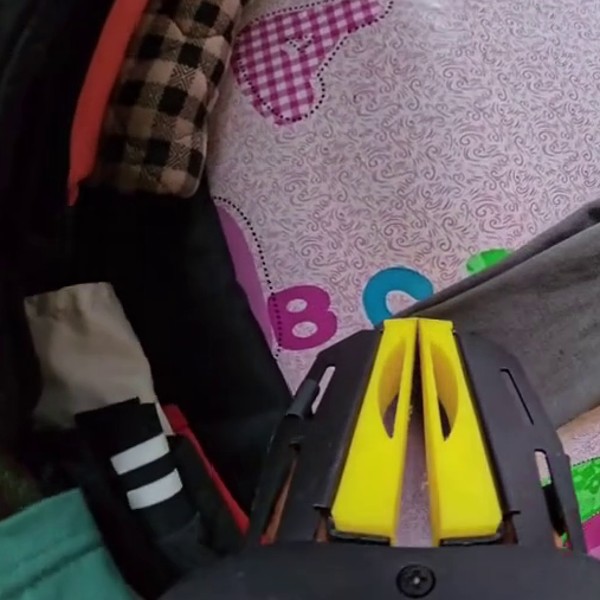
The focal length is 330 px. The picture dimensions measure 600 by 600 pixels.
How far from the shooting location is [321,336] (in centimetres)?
21.7

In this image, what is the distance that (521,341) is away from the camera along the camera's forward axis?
0.539 feet

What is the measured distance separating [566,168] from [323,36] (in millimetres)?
172

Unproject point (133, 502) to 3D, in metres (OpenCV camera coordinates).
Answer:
(-0.102, 0.107, 0.161)

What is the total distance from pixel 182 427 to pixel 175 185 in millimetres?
148

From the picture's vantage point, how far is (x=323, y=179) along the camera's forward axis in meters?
0.195

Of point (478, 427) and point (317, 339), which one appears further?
point (317, 339)

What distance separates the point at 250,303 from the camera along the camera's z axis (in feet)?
0.749

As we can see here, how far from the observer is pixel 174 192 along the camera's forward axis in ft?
0.583

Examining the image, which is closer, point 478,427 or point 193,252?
point 478,427

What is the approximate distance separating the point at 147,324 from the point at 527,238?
239mm

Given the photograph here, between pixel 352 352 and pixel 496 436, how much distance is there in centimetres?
5.0

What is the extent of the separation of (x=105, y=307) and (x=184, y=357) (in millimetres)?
59

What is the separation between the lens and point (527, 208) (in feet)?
0.513

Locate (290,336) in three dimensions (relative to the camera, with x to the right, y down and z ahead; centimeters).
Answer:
(-0.7, 2.4, 22.4)

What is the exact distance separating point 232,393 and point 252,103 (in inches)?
7.22

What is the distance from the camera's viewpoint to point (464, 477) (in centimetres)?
6.0

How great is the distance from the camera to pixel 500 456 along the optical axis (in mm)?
60

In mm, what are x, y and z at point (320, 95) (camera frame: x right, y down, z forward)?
(5, -124, 186)

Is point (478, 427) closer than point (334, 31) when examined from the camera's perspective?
Yes

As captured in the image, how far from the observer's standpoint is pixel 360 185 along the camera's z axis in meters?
0.188
